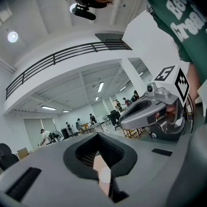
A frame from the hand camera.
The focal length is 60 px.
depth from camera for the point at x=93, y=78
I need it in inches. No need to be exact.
101 inches
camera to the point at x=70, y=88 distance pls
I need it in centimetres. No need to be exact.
240 centimetres
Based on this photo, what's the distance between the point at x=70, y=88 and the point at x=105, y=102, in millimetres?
2956 millimetres
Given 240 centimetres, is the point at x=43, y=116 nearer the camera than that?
no
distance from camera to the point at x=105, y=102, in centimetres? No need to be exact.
480 centimetres
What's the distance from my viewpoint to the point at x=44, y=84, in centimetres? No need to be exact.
115 centimetres
